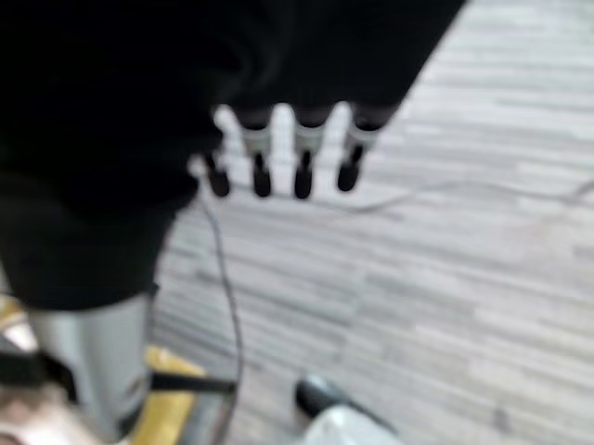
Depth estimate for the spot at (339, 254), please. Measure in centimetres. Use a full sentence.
The spot at (339, 254) is at a depth of 71.8cm.

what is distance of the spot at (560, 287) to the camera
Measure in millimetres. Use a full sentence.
From the lens, the spot at (560, 287) is about 583mm away.

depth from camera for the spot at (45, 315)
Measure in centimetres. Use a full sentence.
Measured from the camera, the spot at (45, 315) is 10.9cm away.

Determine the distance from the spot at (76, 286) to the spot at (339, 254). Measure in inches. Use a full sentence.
Measured in 3D, the distance from the spot at (76, 286) to the spot at (339, 254) is 25.7in.

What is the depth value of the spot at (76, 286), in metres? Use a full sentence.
The distance between the lens and the spot at (76, 286) is 0.099m.

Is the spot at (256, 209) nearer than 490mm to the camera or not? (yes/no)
no

